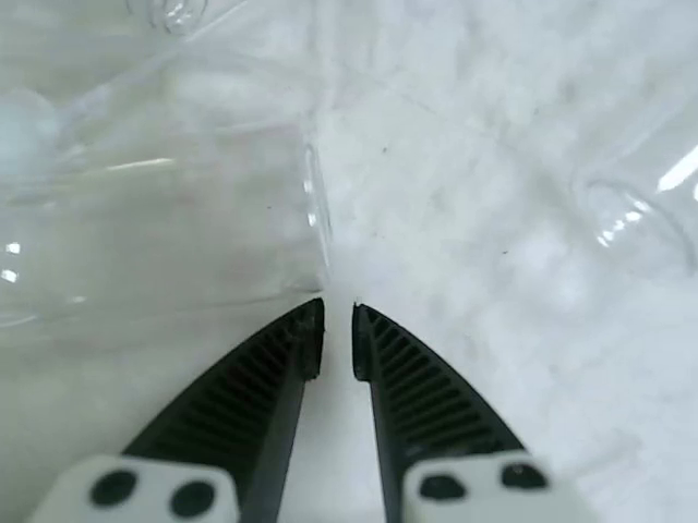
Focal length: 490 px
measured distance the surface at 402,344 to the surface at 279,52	9 centimetres
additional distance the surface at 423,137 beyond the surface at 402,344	2 centimetres
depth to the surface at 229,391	10 centimetres
